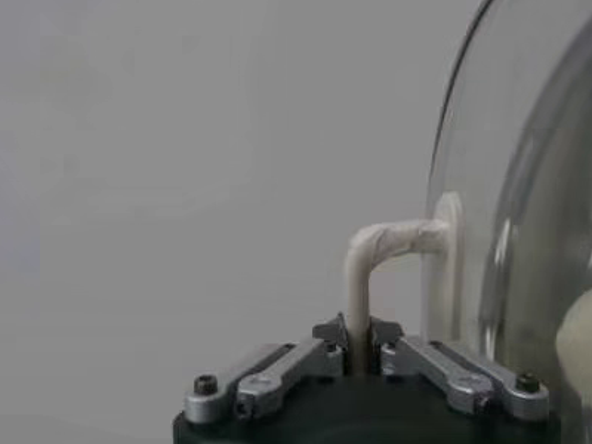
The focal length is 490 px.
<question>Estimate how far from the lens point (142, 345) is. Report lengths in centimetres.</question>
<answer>51.4</answer>
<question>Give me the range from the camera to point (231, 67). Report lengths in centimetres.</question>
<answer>54.5</answer>
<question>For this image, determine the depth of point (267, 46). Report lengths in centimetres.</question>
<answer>54.9</answer>
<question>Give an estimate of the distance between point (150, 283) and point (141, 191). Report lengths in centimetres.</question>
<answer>9.8</answer>
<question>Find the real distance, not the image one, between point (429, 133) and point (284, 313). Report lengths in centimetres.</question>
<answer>25.4</answer>
